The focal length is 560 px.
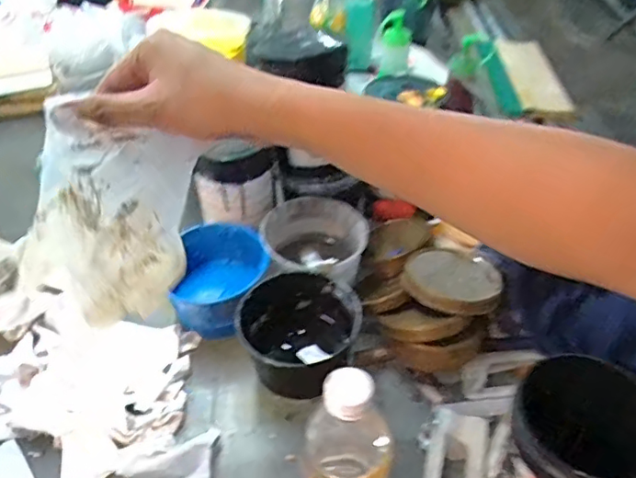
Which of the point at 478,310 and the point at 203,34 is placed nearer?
the point at 478,310

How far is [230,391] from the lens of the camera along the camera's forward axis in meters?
0.596

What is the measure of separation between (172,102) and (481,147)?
185mm

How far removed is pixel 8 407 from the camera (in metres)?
0.572

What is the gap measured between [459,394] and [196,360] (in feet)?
0.946

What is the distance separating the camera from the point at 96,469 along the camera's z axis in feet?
1.723

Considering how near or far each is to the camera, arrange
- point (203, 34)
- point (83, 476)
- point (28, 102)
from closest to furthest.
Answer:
point (83, 476) → point (203, 34) → point (28, 102)

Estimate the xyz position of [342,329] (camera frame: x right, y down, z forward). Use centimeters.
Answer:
(2.7, 10.2, 62.4)

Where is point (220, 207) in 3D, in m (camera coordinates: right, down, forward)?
(-0.121, -0.039, 0.685)

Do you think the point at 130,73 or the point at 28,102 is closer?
the point at 130,73

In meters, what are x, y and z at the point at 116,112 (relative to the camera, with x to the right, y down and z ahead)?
(-0.121, -0.076, 0.334)

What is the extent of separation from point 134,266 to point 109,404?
224mm

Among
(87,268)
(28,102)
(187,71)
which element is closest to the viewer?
(187,71)

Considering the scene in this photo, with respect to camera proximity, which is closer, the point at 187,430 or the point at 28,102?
the point at 187,430

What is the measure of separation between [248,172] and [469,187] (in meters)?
0.378

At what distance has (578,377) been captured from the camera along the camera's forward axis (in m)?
0.434

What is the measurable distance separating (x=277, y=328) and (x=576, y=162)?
0.407 metres

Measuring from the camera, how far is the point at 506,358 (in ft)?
1.955

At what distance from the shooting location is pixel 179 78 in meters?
0.330

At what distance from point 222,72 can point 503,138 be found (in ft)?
0.561

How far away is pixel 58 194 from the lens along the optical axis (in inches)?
15.30

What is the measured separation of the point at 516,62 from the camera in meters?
1.006

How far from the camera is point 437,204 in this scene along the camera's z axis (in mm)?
345
